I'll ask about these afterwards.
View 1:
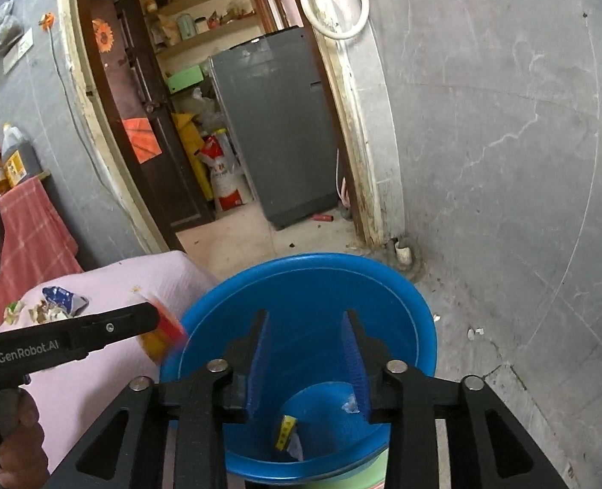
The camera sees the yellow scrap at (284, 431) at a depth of fourteen inches.
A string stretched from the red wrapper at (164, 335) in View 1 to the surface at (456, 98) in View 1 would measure twenty-three inches.
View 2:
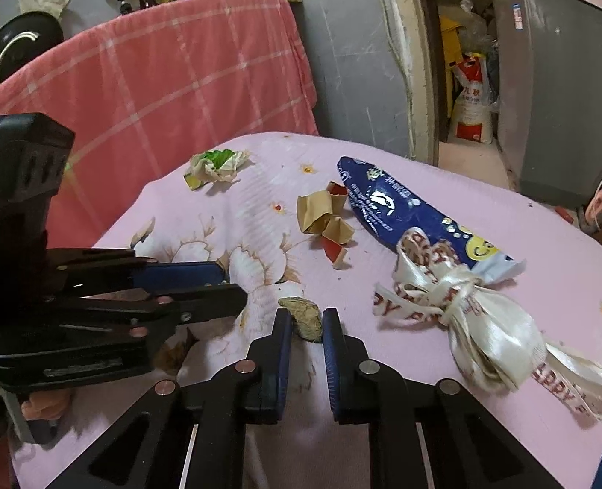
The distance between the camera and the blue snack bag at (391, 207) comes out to seven inches.
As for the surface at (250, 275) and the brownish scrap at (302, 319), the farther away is the surface at (250, 275).
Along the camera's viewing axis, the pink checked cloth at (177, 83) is eleven inches out.
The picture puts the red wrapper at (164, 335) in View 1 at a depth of six inches.
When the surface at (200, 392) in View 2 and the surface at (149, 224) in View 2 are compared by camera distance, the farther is the surface at (149, 224) in View 2.
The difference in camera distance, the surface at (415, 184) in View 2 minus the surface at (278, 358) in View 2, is four inches.
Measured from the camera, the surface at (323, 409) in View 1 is fifteen inches away.
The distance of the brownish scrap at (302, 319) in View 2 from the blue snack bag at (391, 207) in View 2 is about four inches.
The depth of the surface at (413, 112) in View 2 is twenty inches.
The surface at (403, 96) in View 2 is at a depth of nineteen inches.
